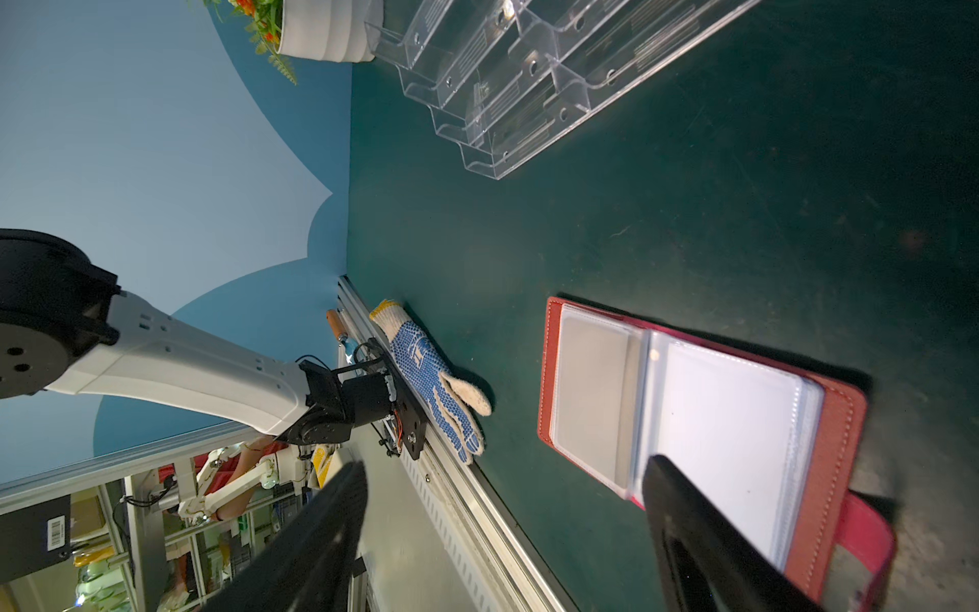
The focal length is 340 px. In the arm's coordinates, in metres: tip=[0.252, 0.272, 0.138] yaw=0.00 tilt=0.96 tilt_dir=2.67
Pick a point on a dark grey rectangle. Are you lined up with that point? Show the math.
Dark grey rectangle: pixel (593, 392)
Spot straight below the gripper: (695, 391)
Offset right in the picture ≈ -0.058 m
Offset up in the picture ≈ -0.018 m
Picture right, in the arm's axes = (cos(yaw), sin(yaw)) = (cos(0.00), sin(0.00)) = (1.000, 0.000)
Picture up, in the arm's axes = (-sin(yaw), cos(yaw)) = (0.000, 1.000)
Move = offset right × picture right + offset up × picture up = -0.058 × (1.000, 0.000) + (-0.018) × (0.000, 1.000) = (-0.058, -0.018) m
Target = tip + move = (0.252, 0.272) + (-0.058, -0.018) = (0.194, 0.254) m
Distance to move = √((-0.058)² + (-0.018)²) = 0.061 m
Lined up (within 0.02 m)? 0.061 ≥ 0.02, so no
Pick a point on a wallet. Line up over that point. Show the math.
Wallet: pixel (826, 439)
Spot straight below the gripper: (695, 391)
Offset right in the picture ≈ 0.047 m
Offset up in the picture ≈ -0.006 m
Picture right, in the arm's axes = (cos(yaw), sin(yaw)) = (cos(0.00), sin(0.00)) = (1.000, 0.000)
Picture up, in the arm's axes = (-sin(yaw), cos(yaw)) = (0.000, 1.000)
Move = offset right × picture right + offset up × picture up = 0.047 × (1.000, 0.000) + (-0.006) × (0.000, 1.000) = (0.047, -0.006) m
Target = tip + move = (0.252, 0.272) + (0.047, -0.006) = (0.299, 0.266) m
Distance to move = √(0.047² + (-0.006)²) = 0.047 m
Lined up before the move (within 0.02 m)? 0.047 ≥ 0.02, so no
